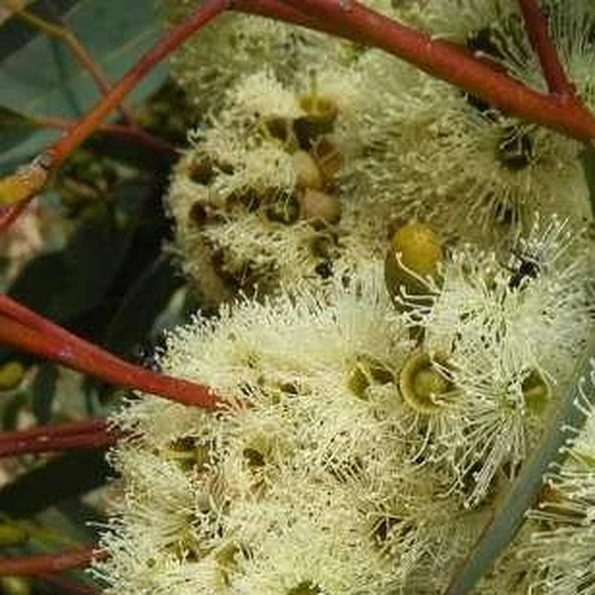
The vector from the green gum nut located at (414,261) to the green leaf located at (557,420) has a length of 1.6 inches.
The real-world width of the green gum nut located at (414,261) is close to 0.3 inches.
